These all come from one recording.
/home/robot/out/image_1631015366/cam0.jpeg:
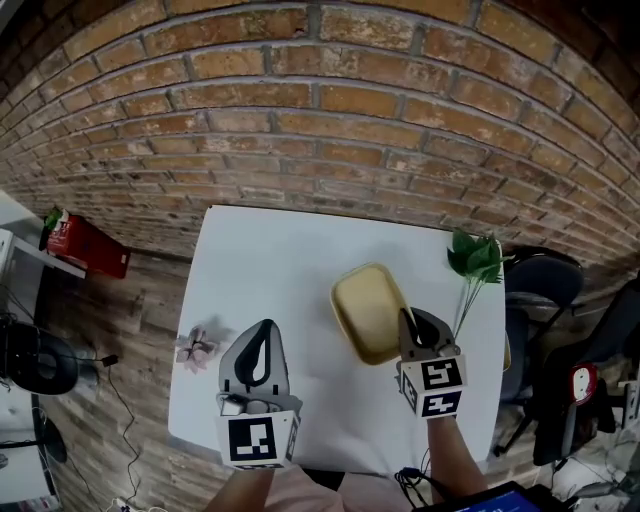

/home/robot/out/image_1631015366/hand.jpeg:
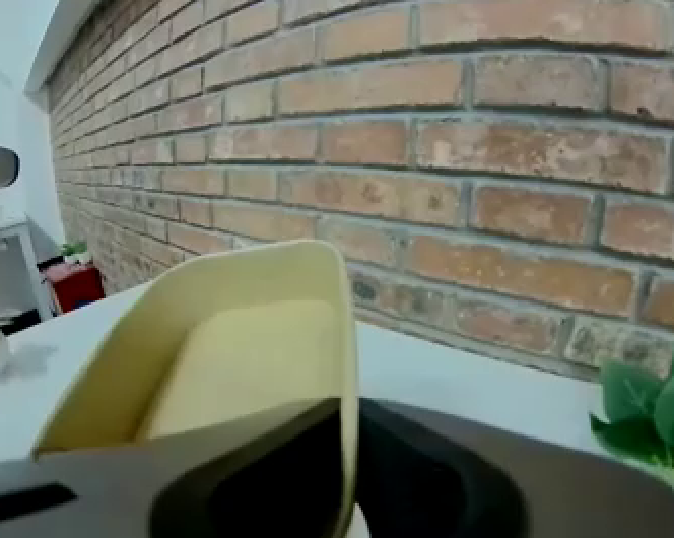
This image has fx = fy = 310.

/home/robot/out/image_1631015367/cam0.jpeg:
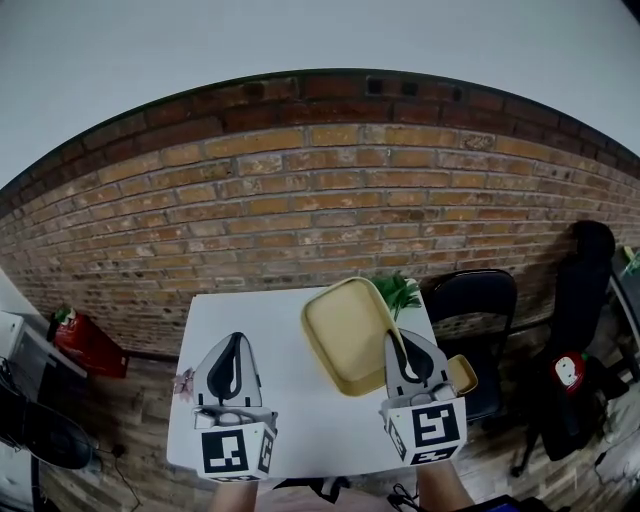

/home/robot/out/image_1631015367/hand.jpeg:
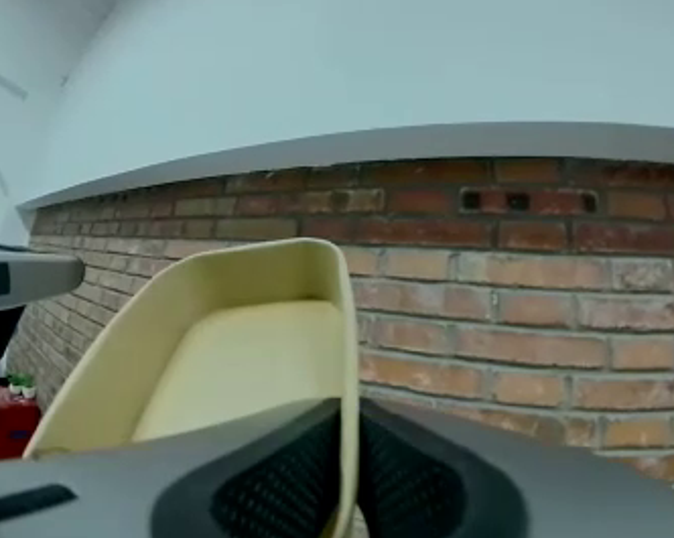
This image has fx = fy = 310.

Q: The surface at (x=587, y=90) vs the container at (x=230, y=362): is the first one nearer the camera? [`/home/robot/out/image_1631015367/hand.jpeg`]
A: no
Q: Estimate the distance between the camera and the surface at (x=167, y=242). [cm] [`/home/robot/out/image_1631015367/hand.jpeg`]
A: around 76.1 cm
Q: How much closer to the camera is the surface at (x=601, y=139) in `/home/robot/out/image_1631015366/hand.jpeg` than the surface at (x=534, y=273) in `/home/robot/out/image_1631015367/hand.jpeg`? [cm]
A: 22.1 cm
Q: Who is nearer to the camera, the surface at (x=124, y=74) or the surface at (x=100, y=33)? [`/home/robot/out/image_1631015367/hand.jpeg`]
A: the surface at (x=124, y=74)
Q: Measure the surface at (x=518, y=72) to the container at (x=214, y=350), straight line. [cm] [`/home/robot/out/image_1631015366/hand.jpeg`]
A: around 31.8 cm
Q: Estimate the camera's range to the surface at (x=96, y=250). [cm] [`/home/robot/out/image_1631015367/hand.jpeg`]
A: around 93.8 cm
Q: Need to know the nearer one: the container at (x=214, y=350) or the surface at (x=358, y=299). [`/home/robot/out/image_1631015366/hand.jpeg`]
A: the container at (x=214, y=350)
